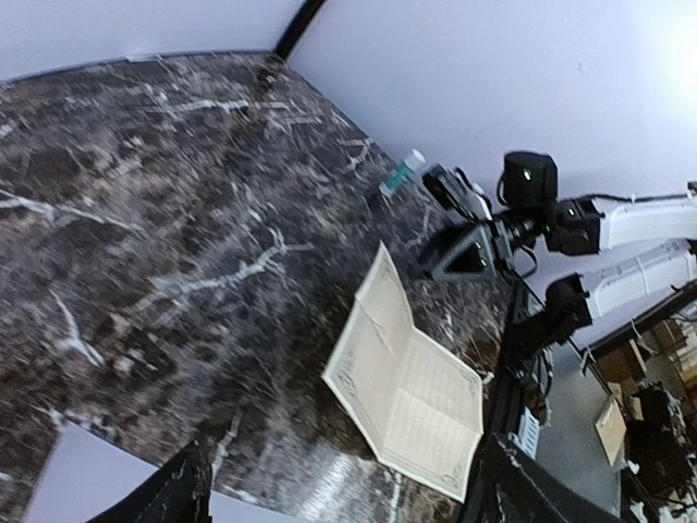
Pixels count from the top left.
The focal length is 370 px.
**Question:** What distance separates the spot at pixel (182, 229) from the camera?
**Answer:** 342 mm

**Question:** Does the camera see the spot at pixel (90, 211) from a shorter distance than the spot at pixel (310, 321)?
**Answer:** Yep

**Question:** Of the two, the spot at pixel (418, 106) and the spot at pixel (626, 110), which is closest to the camera?
**Answer:** The spot at pixel (626, 110)

